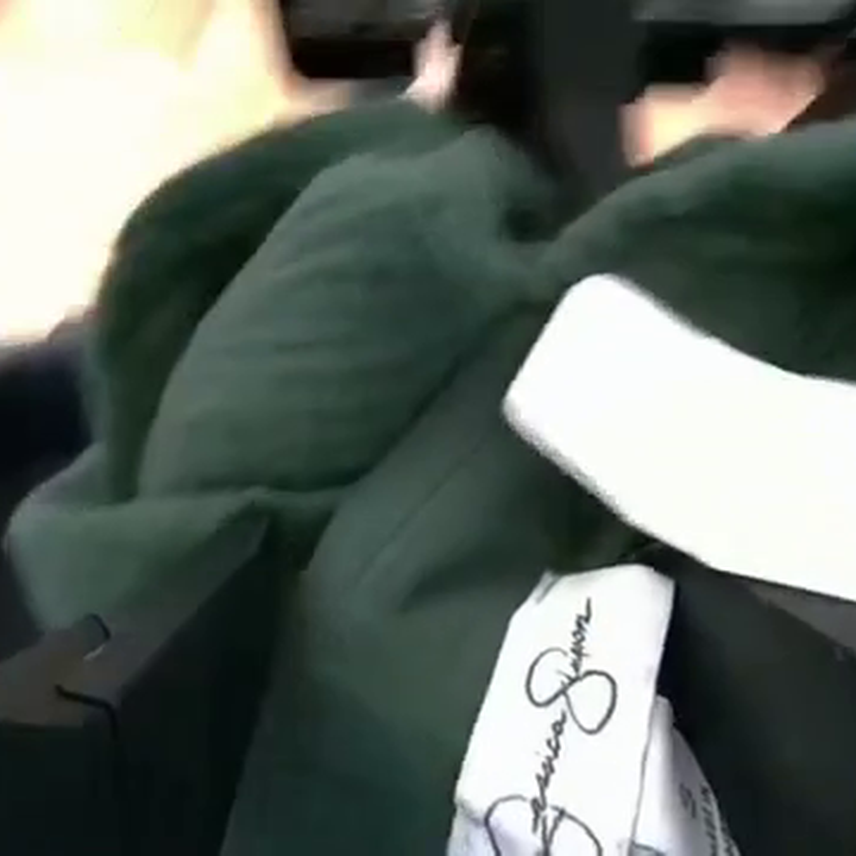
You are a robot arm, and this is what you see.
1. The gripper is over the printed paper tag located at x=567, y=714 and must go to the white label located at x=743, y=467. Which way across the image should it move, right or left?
right
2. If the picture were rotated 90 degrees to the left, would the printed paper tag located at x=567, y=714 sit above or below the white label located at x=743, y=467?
below
